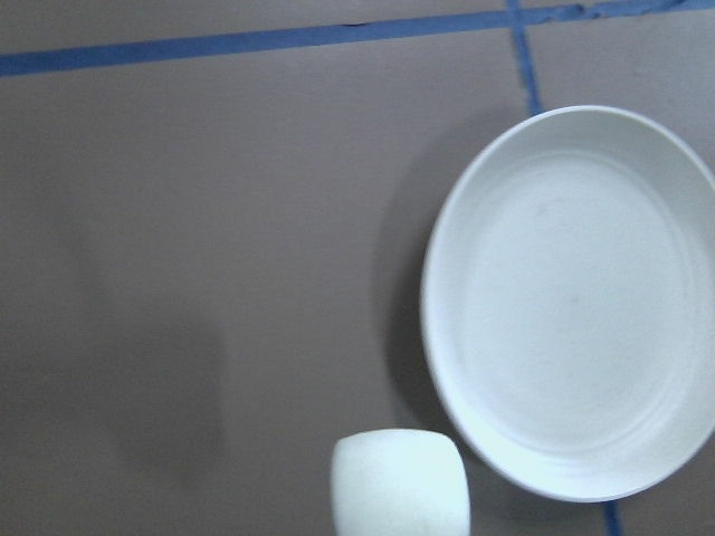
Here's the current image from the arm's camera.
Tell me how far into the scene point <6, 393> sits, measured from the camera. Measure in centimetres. About 21.2 centimetres from the camera.
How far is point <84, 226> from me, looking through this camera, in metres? Its depth is about 0.227 metres.
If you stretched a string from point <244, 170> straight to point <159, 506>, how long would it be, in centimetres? It comes to 15.5 centimetres.
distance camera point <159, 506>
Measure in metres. Somewhere near 0.224 metres.
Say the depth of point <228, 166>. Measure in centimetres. Point <228, 166> sits about 24.7 centimetres away.
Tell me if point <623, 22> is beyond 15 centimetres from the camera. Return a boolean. True
